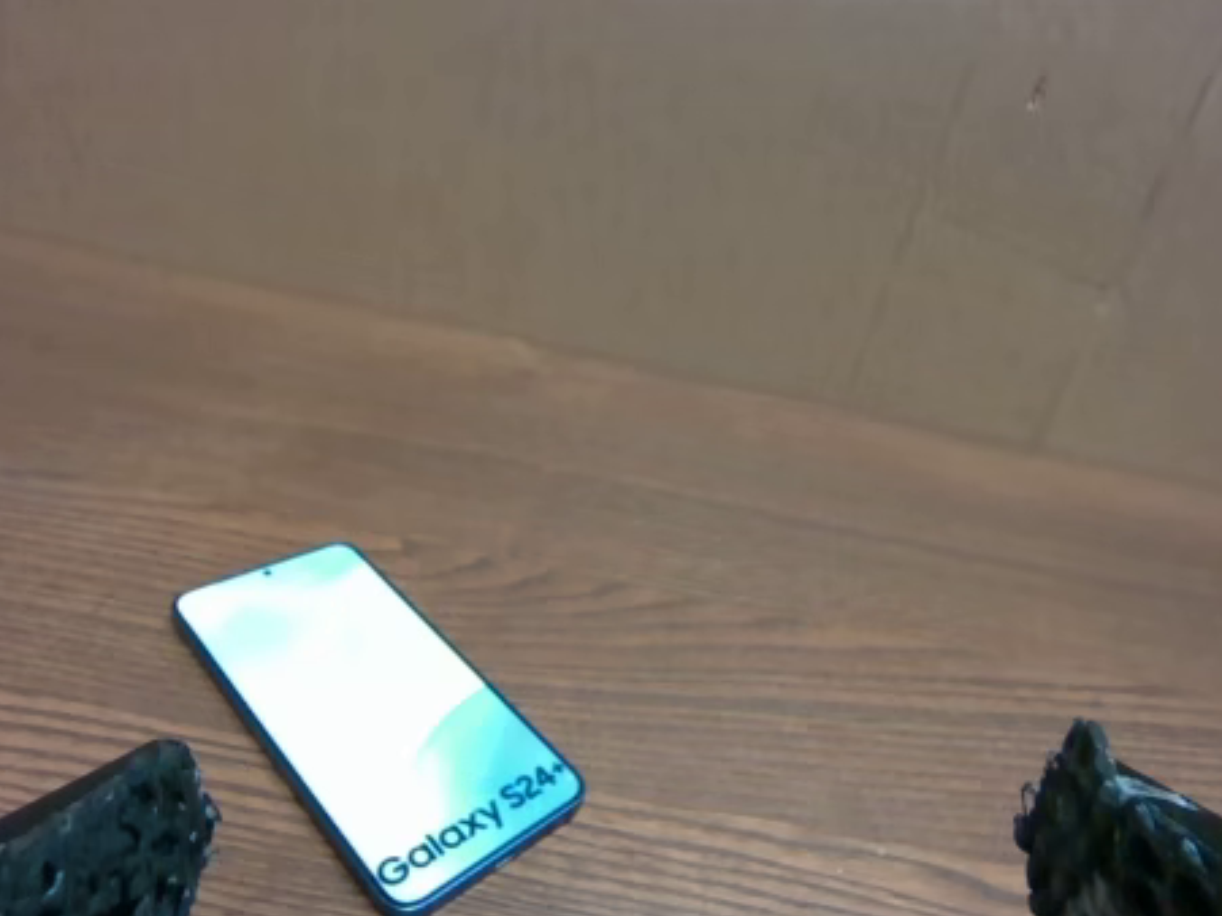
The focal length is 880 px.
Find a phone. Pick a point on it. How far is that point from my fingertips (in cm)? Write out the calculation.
Where the fingertips would meet: at (628, 789), depth ≈ 9.5 cm
Phone: at (432, 784), depth ≈ 27.9 cm
Forward = object depth − fingertip depth = 27.9 − 9.5 = 18.4 cm
Right of the fingertips ≈ -6.4 cm
Down from the fingertips ≈ 6.4 cm
Distance = √(forward² + right² + down²) = √(18.4² + (-6.4)² + 6.4²) = 20.5 cm
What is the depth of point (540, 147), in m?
0.56
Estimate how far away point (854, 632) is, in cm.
40.8
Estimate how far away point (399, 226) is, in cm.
58.4
